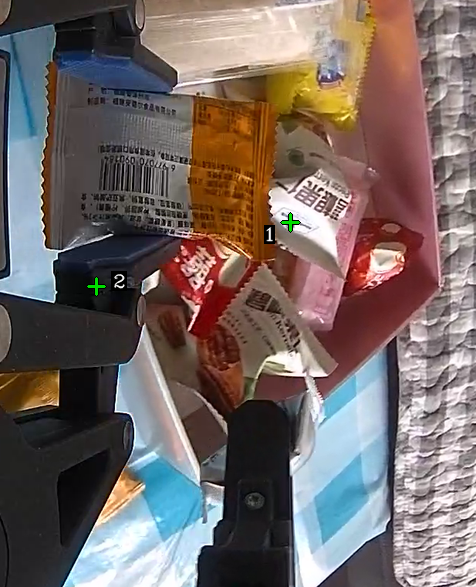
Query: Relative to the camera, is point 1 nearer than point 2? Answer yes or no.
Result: no
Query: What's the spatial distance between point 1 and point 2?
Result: The distance is about 14.9 cm.
